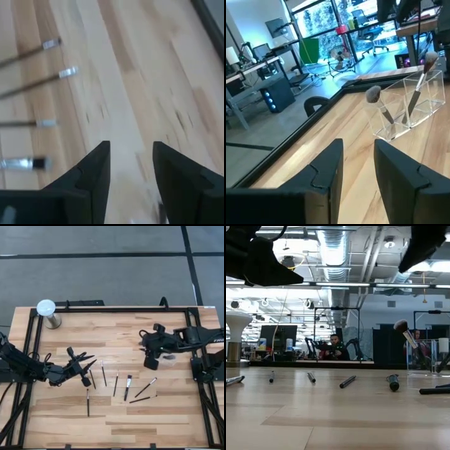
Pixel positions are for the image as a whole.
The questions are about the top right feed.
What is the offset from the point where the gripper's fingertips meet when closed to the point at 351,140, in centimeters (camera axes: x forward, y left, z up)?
(35.8, -2.1, -4.7)

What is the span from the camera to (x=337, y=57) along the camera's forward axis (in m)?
4.53

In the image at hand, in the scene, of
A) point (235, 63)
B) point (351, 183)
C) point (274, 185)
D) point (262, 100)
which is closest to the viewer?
point (351, 183)

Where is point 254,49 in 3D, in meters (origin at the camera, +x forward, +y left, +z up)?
(3.823, 1.567, 1.179)

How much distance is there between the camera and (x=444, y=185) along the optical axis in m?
0.06

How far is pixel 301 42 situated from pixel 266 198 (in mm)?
5367

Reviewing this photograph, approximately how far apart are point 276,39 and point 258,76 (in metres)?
1.05

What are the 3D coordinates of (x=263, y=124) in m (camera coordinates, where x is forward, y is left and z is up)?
(3.330, 1.233, -0.210)

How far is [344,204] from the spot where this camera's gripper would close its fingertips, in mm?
240

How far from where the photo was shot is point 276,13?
4802mm

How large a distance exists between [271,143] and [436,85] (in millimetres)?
2436

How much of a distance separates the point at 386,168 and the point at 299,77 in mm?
4622

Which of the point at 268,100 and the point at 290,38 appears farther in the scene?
the point at 290,38

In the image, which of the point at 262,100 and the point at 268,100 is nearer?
the point at 268,100

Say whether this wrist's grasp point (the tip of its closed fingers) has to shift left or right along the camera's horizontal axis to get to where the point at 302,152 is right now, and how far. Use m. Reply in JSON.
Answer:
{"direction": "left", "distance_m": 0.099}

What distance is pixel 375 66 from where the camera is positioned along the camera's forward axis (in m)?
3.81

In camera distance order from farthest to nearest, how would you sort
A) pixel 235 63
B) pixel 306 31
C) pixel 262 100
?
pixel 306 31 → pixel 262 100 → pixel 235 63

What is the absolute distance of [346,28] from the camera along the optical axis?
443.8 centimetres

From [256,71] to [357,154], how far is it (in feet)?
12.46

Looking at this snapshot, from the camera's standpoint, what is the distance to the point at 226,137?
3.37 m

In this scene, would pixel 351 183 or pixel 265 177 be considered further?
pixel 265 177

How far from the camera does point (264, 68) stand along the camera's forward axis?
3853 mm

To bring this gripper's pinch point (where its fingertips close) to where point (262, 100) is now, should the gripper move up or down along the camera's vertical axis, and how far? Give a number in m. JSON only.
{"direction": "up", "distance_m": 0.261}

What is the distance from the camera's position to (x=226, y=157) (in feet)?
8.82

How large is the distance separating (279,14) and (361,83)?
4.88m

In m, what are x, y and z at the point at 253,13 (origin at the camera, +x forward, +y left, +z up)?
(4.343, 1.810, 2.116)

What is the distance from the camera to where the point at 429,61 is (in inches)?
15.71
